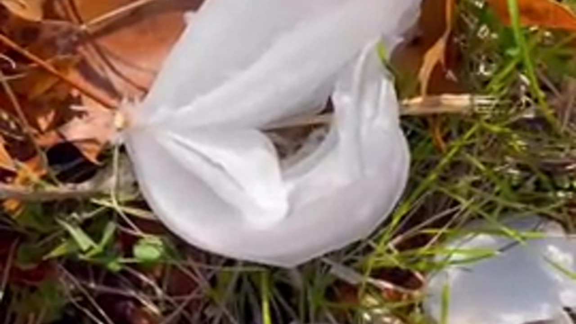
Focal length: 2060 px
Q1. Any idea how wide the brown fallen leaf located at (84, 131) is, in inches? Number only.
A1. 0.8

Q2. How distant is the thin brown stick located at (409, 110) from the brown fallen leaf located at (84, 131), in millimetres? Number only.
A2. 89

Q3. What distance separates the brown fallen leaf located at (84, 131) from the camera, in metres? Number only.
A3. 0.561

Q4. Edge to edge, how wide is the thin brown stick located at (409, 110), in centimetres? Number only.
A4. 0.4

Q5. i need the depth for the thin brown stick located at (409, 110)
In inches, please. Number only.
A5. 22.1

